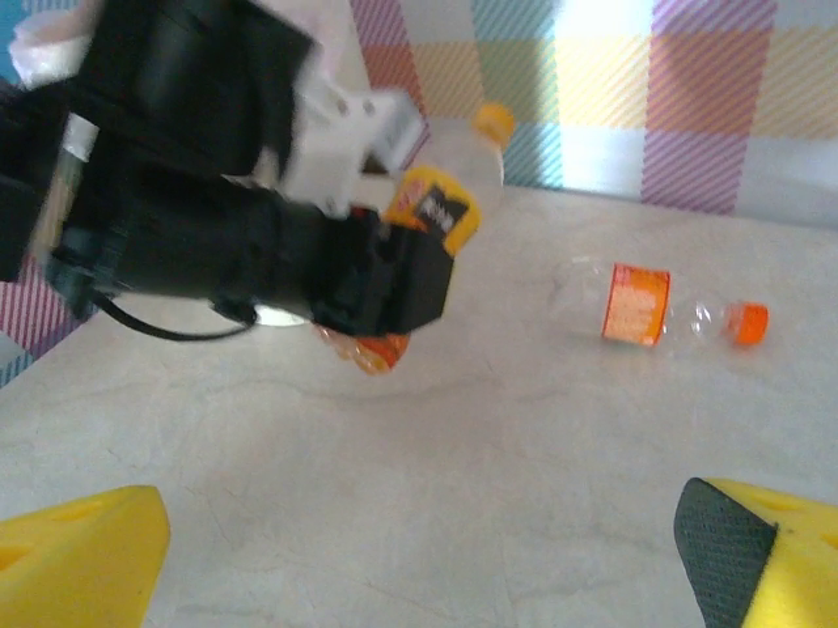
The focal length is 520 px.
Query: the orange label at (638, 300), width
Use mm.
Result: 41
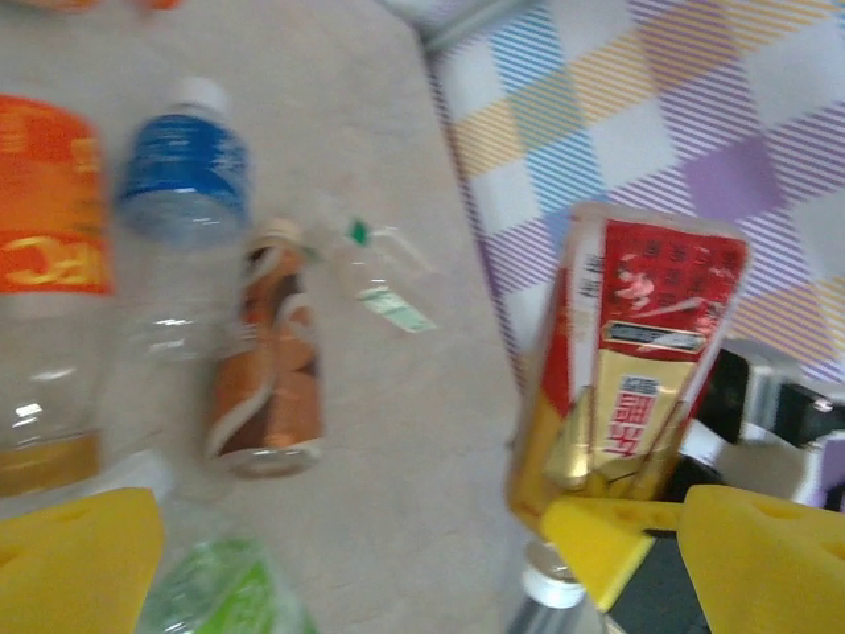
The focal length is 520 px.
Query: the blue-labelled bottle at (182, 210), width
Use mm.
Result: 68
